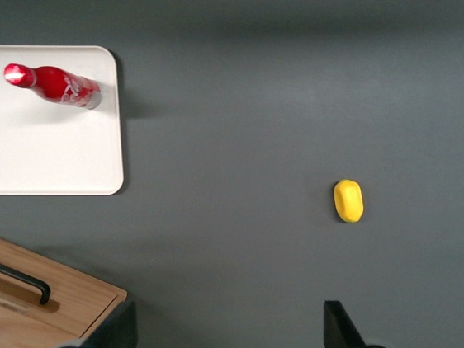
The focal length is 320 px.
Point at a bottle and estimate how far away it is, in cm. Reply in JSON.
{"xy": [56, 85], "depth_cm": 45.3}
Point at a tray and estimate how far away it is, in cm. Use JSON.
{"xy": [45, 148], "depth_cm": 59.1}
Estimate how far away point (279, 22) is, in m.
0.56
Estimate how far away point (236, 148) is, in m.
0.59
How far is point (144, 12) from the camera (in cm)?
55.1
